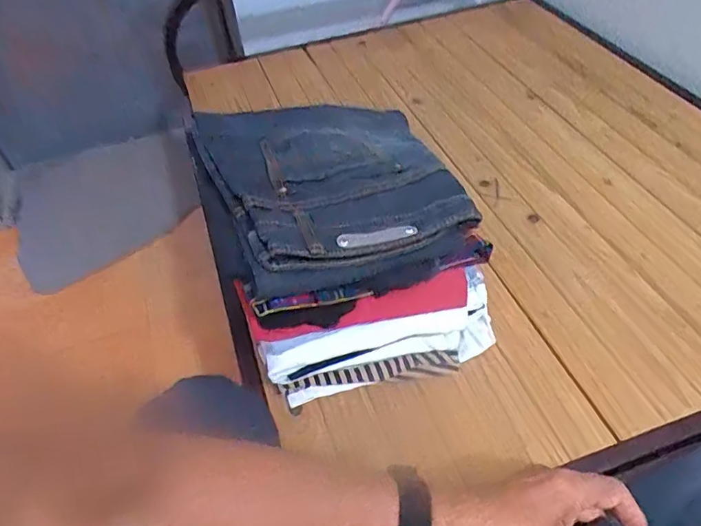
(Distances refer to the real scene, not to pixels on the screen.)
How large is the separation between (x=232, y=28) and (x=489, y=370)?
103.4 cm

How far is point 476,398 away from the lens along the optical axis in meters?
0.531

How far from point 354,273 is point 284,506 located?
19.0cm

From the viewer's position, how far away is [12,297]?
3.668 ft

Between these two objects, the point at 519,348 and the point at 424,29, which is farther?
the point at 424,29

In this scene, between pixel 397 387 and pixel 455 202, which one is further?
pixel 397 387

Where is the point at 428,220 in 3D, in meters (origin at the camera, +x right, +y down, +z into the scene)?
(0.069, -0.037, 0.465)

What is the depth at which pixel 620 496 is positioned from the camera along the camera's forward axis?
0.371m

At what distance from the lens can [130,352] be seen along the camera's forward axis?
3.729ft

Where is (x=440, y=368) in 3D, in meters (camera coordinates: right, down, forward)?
(0.093, 0.109, 0.542)

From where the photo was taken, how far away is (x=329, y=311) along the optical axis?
463mm

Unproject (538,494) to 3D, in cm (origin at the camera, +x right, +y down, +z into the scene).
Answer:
(12.8, 15.7, 35.7)

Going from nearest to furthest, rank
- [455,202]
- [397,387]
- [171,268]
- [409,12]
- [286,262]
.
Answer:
[286,262], [455,202], [397,387], [171,268], [409,12]

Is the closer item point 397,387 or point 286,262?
point 286,262

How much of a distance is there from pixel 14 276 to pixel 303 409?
896 millimetres

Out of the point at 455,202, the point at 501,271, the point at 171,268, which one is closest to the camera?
the point at 455,202

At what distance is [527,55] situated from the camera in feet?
3.889

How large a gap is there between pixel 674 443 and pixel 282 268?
0.388m

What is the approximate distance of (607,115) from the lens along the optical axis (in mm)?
835

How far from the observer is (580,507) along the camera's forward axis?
361mm

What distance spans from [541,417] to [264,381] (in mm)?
274

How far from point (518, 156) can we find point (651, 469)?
0.469 metres

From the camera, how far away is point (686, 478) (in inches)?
17.42
